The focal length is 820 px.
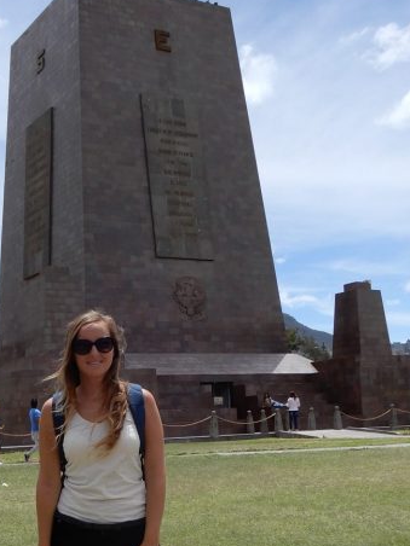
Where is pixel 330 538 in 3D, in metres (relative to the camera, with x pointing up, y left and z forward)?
(-2.14, -1.02, 6.49)

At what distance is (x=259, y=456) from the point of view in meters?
14.4

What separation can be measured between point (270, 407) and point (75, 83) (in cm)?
1158

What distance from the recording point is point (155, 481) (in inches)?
118

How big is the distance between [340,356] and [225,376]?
12.3 ft

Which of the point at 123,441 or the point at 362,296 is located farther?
the point at 362,296

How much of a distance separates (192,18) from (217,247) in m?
7.90

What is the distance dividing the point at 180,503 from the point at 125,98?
19584mm

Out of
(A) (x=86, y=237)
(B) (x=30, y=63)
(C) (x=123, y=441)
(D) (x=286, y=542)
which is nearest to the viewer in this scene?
(C) (x=123, y=441)

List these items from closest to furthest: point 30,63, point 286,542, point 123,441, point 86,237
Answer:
point 123,441, point 286,542, point 86,237, point 30,63

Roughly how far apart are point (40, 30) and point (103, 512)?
2834cm

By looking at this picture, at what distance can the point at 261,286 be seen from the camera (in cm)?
2738

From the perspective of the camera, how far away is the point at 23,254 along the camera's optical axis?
27.5 m

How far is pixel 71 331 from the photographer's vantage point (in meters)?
3.14

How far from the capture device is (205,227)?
2670 cm

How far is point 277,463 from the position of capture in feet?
41.8

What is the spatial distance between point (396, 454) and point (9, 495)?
6494mm

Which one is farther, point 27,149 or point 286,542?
point 27,149

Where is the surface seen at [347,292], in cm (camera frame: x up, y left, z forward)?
(-68, -437, 2591)

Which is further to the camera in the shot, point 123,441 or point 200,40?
point 200,40

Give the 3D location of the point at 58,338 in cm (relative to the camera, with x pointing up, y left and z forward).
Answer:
(-181, 402, 2228)

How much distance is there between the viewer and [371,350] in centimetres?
2534

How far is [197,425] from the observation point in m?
22.5
